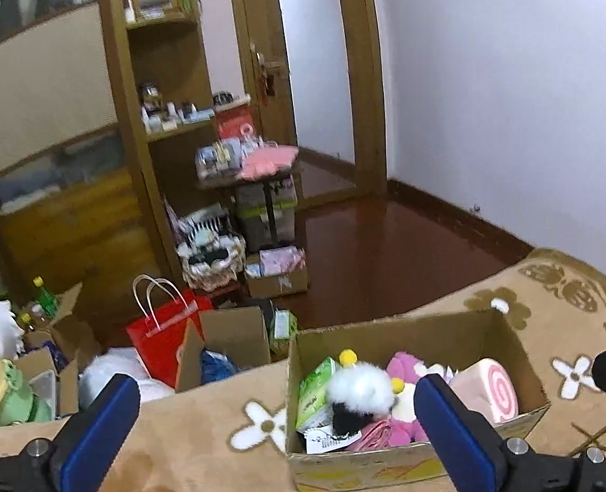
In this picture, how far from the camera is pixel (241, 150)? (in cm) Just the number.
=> 116.0
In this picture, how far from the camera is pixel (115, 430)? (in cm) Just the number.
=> 7.3
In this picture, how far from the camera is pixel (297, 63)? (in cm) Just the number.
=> 169.9
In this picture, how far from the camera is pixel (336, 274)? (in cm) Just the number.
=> 146.8
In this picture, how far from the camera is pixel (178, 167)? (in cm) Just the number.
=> 127.7
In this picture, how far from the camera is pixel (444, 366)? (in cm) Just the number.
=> 35.9
